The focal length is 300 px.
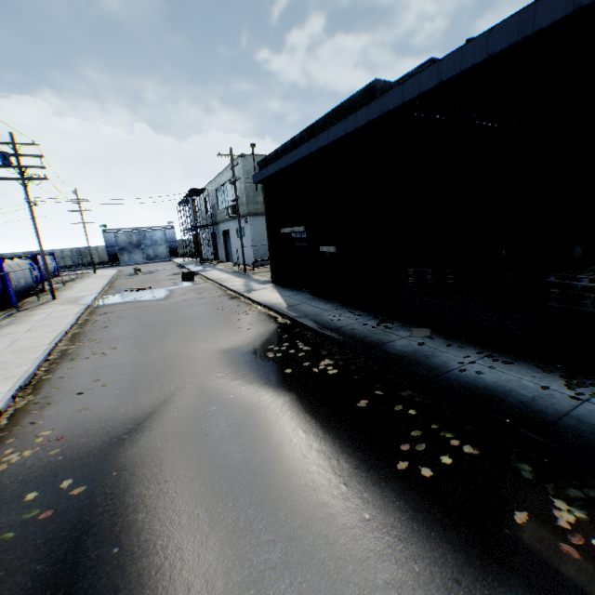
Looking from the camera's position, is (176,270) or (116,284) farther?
(176,270)

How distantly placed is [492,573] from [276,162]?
12694 millimetres

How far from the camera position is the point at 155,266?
4316cm

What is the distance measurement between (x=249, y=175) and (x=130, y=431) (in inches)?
986

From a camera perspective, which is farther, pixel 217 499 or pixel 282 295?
pixel 282 295

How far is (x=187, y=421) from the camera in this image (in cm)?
549

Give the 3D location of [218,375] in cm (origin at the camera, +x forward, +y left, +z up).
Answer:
(726, 194, -189)

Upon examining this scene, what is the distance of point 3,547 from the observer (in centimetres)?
341

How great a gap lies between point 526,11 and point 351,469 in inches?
275

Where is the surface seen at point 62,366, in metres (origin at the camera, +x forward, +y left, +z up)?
(8.58, 6.77, -2.00)

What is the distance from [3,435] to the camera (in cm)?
549

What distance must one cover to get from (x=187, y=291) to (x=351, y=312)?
1275 cm

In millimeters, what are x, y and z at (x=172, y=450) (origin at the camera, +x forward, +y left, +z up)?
(4766, 2003, -2450)

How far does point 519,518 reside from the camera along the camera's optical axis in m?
3.25

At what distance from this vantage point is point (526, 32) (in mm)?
4340

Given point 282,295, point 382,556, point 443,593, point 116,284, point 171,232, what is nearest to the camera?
point 443,593

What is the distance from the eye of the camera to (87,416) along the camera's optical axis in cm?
591

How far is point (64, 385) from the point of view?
24.2ft

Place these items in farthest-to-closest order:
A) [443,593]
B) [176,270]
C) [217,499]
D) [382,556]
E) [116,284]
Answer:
[176,270], [116,284], [217,499], [382,556], [443,593]

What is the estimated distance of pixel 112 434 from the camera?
5.29 metres

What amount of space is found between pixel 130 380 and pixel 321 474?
5.54m

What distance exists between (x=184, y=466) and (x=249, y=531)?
1552 mm
